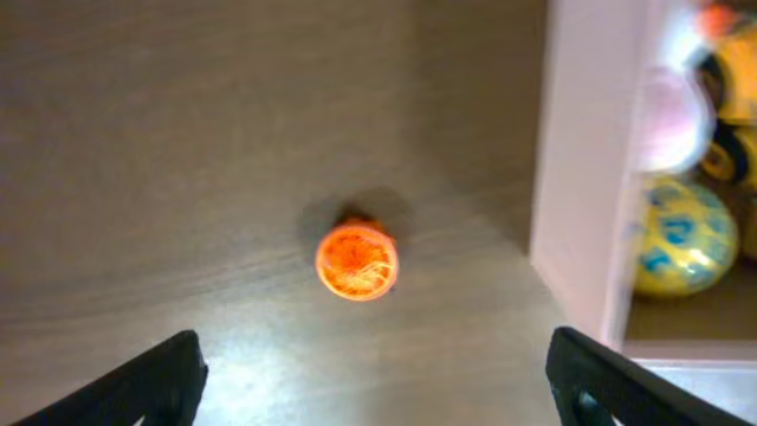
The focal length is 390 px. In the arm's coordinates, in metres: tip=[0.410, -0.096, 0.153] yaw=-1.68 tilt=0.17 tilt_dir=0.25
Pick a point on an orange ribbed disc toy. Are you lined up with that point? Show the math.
Orange ribbed disc toy: at (356, 256)
Spot straight below the gripper: (394, 191)
Offset right in the picture ~ -0.021 m
Offset up in the picture ~ -0.035 m
Picture right, in the arm's axes = (cos(yaw), sin(yaw)) = (cos(-1.68), sin(-1.68)) = (-0.109, -0.994)
Picture up, in the arm's axes = (-sin(yaw), cos(yaw)) = (0.994, -0.109)
Move = offset right * picture right + offset up * picture up = -0.021 * (-0.109, -0.994) + (-0.035) * (0.994, -0.109) = (-0.033, 0.025) m
Target = tip + move = (0.410, -0.096) + (-0.033, 0.025) = (0.377, -0.071) m
Distance to move = sqrt((-0.033)**2 + 0.025**2) = 0.041 m
Lined up (within 0.02 m)? 0.041 >= 0.02, so no
